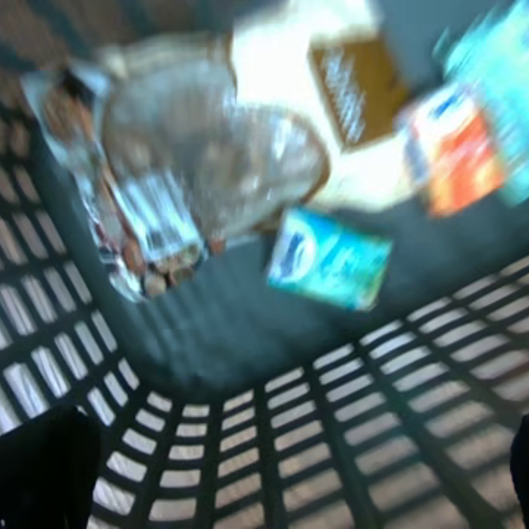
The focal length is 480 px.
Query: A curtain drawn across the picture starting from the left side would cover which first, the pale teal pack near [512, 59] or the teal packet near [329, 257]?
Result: The teal packet.
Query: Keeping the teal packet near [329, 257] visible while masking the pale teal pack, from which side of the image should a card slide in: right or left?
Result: Right.
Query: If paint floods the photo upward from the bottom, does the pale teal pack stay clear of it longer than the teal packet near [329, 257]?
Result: Yes.
